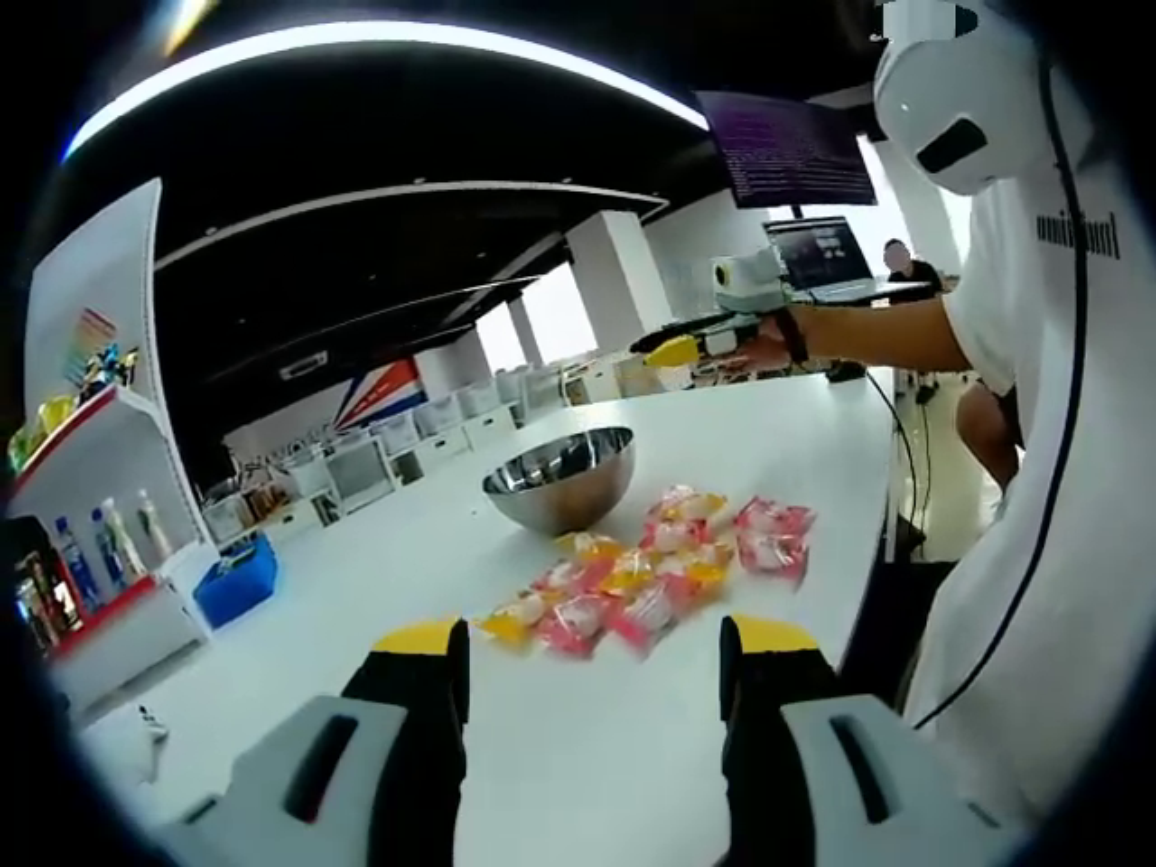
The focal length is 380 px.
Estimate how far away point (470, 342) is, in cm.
605.6
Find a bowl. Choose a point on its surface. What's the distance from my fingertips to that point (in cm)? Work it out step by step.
Where the fingertips would meet: at (585, 586), depth ≈ 12.4 cm
Bowl: at (555, 488), depth ≈ 37.9 cm
Forward = object depth − fingertip depth = 37.9 − 12.4 = 25.5 cm
Right of the fingertips ≈ -3.5 cm
Down from the fingertips ≈ -0.2 cm
Total distance = √(forward² + right² + down²) = √(25.5² + (-3.5)² + (-0.2)²) = 25.7 cm
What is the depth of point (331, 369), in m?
5.312
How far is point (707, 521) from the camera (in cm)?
36.4
